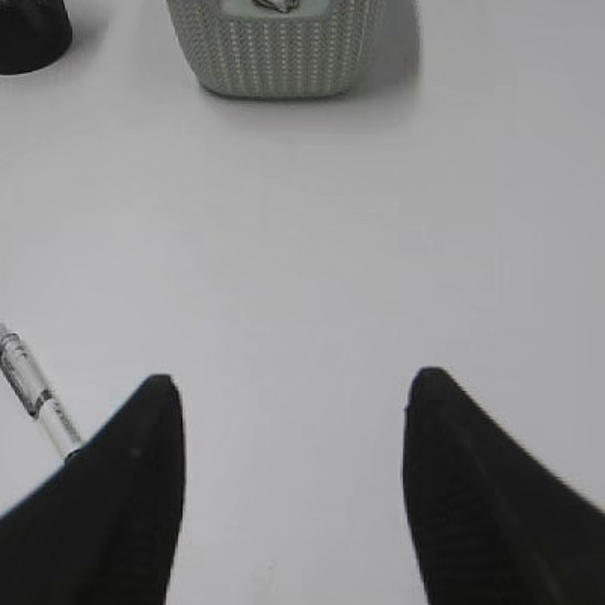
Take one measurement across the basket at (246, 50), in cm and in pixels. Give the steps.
Real size ≈ 13.5 cm
Edge pixels: (172, 19), (382, 19)
Size in the image = 382 - 172 = 210 px
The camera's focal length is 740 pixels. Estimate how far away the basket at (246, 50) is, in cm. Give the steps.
Distance from the camera = focal length · real size / size in the image = 740 · 13.5 / 210 = 47.6 cm
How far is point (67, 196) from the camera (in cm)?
46.5
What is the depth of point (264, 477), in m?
0.352
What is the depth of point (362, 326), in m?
0.403
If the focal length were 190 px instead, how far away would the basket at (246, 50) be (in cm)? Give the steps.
Distance from the camera = focal length · real size / size in the image = 190 · 13.5 / 210 = 12.2 cm
